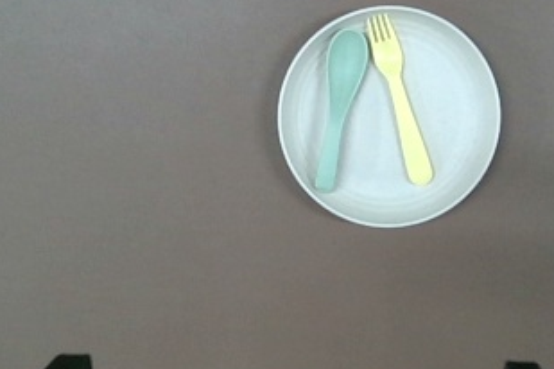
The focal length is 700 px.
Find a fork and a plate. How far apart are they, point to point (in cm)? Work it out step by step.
Fork: pixel (382, 36), depth: about 62.7 cm
Plate: pixel (450, 85), depth: about 63.9 cm
Offset across the image: about 7.6 cm
Depth offset = 63.9 - 62.7 = 1.2 cm
Total distance = sqrt(offset across the image^2 + depth offset^2) = sqrt(7.6^2 + 1.2^2) = 7.7 cm
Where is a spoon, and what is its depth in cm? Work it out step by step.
Position in the image: (346, 60)
Edges: (335, 186), (350, 29)
Span in the image = sqrt((350 - 335)^2 + (186 - 29)^2) = 158 px
Real span: about 14.3 cm
Depth = focal length * real span / span in the image = 700 * 14.3 / 158 = 63.4 cm
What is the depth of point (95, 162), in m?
0.643
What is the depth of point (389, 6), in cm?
62.0
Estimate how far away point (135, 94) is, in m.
0.637
